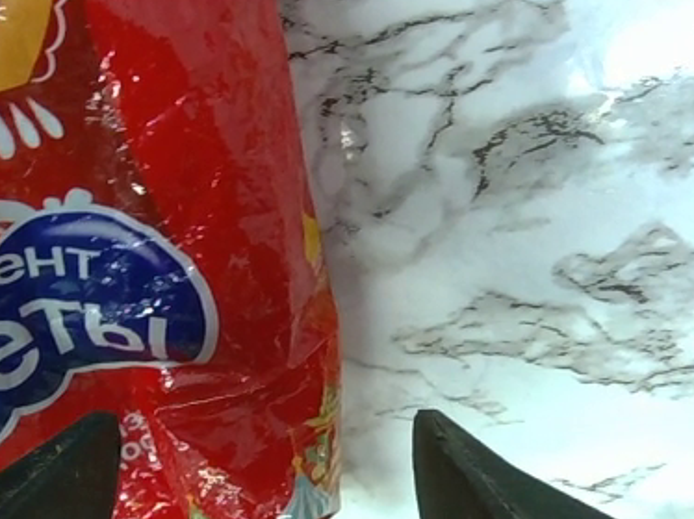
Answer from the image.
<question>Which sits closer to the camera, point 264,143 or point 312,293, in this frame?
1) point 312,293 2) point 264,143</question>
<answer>2</answer>
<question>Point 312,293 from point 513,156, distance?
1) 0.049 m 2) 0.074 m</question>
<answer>1</answer>
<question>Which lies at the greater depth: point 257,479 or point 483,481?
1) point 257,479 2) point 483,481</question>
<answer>1</answer>
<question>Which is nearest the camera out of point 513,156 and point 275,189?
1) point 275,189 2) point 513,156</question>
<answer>1</answer>
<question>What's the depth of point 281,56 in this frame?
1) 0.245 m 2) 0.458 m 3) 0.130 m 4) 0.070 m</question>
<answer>3</answer>
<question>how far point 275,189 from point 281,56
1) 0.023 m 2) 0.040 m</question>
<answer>1</answer>
